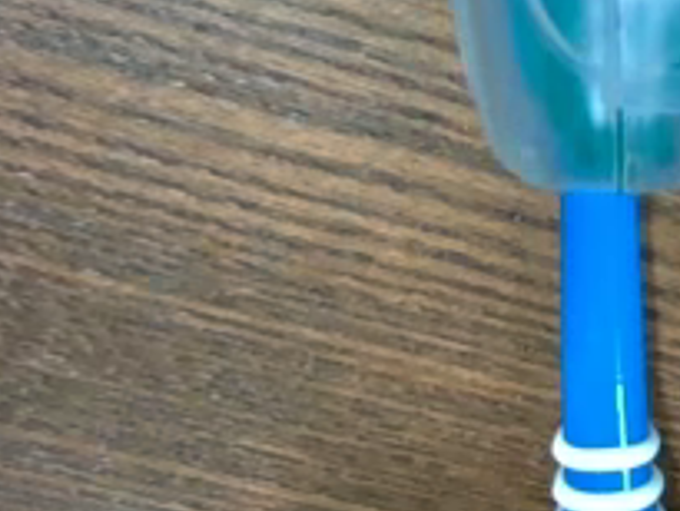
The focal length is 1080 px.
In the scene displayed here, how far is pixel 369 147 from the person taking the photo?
8.4 cm

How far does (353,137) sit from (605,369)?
0.026 metres

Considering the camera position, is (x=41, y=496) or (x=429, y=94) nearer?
(x=429, y=94)

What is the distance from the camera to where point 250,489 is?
0.323 feet

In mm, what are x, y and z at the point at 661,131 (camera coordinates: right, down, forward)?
(22, -8, 71)

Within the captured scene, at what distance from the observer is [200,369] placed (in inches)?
3.74

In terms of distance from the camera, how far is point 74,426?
0.328ft

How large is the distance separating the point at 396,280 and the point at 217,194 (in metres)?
0.015

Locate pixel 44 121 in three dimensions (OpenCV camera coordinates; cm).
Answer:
(-2.1, -1.0, 9.0)

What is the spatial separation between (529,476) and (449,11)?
0.130 ft

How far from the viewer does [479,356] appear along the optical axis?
0.088m

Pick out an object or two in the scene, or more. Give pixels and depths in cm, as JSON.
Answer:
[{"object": "blue-and-white handle", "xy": [602, 356], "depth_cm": 8.1}]

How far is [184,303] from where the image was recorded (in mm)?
93

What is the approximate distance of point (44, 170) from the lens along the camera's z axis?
0.299ft

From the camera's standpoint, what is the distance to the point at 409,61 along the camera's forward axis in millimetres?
80
